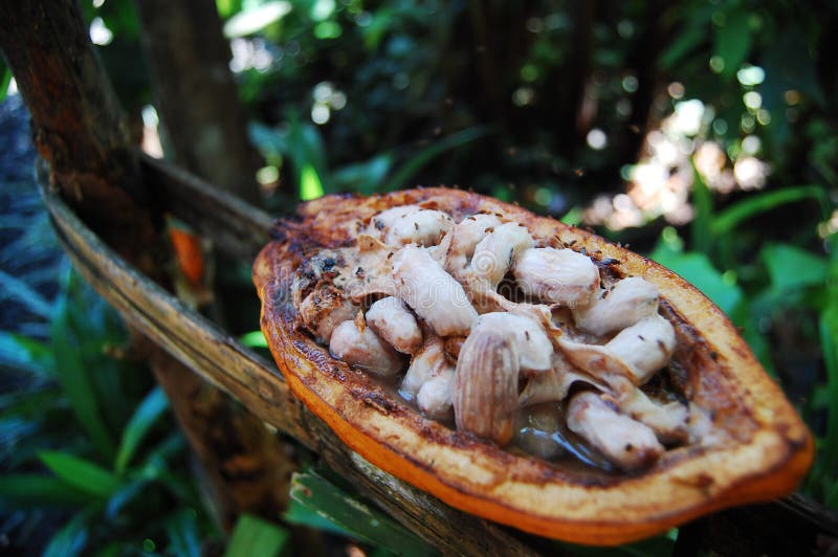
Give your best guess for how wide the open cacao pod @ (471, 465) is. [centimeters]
8.2
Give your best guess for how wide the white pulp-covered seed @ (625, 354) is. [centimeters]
1.7
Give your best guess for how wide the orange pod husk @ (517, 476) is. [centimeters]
7.7
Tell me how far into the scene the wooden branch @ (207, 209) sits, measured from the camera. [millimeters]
326
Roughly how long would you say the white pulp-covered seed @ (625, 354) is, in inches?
1.1
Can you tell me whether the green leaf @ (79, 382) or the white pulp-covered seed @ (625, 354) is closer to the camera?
white pulp-covered seed
